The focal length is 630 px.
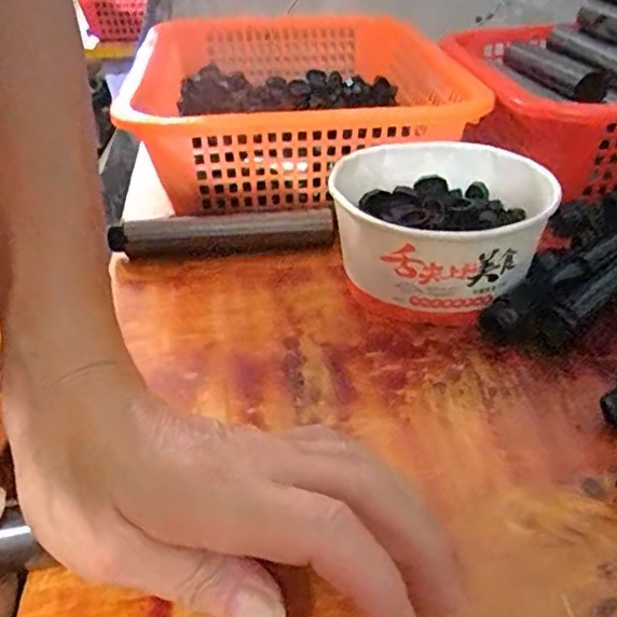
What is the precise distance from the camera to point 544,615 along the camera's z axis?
211mm

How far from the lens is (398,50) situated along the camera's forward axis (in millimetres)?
625

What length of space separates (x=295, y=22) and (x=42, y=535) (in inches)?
23.92

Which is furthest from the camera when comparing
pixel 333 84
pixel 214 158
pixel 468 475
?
pixel 333 84

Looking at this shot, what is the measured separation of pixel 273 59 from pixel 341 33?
3.01 inches

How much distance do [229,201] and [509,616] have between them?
31.8 centimetres

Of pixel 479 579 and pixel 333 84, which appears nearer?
pixel 479 579

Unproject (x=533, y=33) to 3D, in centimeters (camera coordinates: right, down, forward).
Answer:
(19.9, -24.2, 56.6)

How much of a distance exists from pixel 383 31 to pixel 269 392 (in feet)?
1.55

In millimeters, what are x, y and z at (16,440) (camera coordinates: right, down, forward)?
(-100, 45, 213)

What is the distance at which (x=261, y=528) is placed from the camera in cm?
18.2

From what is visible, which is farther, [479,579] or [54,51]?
[54,51]

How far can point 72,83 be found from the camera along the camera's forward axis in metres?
0.28

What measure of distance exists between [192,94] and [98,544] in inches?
21.13

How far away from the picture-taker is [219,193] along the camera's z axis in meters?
0.44

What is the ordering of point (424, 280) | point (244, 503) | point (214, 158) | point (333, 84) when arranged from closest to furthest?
1. point (244, 503)
2. point (424, 280)
3. point (214, 158)
4. point (333, 84)

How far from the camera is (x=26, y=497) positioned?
0.20 metres

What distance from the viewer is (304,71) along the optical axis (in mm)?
680

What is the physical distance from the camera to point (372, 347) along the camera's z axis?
0.34 m

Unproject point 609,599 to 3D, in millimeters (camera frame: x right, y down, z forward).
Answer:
(107, 103, 215)

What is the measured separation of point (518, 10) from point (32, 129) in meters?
0.58

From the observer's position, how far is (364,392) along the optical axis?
0.31 metres

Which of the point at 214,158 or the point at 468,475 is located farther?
the point at 214,158
